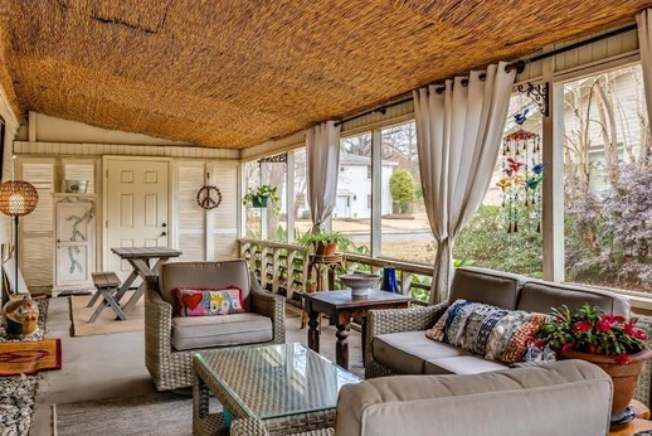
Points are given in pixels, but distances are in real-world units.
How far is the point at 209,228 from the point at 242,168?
1206mm

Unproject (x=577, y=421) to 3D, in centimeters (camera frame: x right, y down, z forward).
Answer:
(61, 50, 135)

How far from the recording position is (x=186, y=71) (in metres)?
5.40

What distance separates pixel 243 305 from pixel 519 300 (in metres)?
2.20

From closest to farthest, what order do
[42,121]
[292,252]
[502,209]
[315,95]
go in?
[502,209], [315,95], [292,252], [42,121]

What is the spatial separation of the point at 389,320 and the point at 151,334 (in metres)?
1.67

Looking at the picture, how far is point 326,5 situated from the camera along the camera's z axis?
3.38 meters

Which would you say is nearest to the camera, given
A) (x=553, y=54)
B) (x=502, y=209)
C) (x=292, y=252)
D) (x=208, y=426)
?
(x=208, y=426)

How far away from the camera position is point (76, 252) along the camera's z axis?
8.98 meters

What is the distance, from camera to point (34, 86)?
7.10m

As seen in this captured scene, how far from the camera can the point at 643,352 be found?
179cm

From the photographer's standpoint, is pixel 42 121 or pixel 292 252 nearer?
pixel 292 252

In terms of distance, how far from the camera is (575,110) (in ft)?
12.2

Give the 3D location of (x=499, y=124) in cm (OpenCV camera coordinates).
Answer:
(122, -66, 392)

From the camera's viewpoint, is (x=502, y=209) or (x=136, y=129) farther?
(x=136, y=129)

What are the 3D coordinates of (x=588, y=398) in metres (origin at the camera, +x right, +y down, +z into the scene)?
(0.64, 0.44, 1.36)

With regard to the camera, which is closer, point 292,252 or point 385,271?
point 385,271

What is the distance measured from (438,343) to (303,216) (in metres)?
4.59

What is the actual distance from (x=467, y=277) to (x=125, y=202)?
7.02m

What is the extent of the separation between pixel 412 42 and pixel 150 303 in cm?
255

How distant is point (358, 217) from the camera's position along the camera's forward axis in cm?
669

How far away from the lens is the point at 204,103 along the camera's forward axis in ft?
21.8

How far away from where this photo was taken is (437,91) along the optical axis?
14.7 feet
